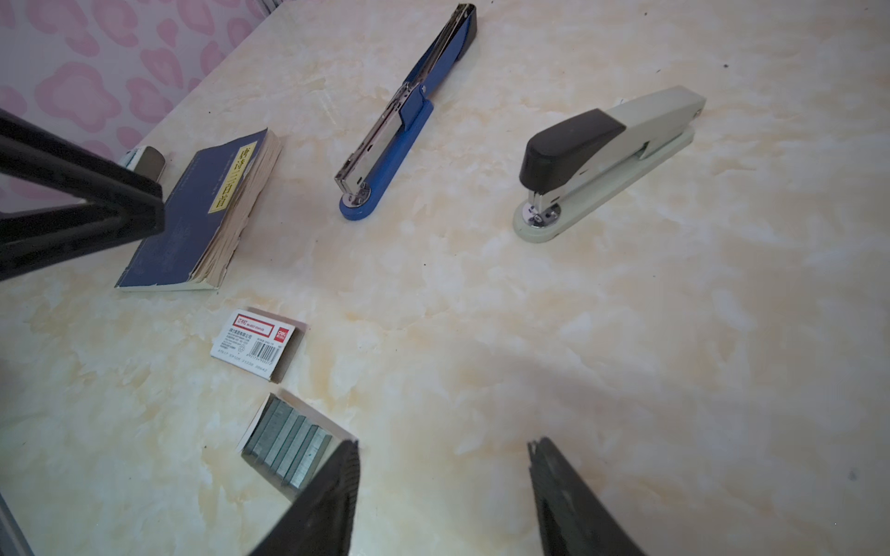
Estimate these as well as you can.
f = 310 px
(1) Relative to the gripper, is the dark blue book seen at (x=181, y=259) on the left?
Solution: yes
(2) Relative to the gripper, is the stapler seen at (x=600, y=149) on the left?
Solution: no
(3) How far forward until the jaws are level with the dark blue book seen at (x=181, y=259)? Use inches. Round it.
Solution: 9
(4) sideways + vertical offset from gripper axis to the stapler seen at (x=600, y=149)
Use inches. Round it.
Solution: 4 to the right / 3 up
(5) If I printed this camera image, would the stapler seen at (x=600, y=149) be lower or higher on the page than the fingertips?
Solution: higher
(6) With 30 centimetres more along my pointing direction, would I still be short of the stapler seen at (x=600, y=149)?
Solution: no
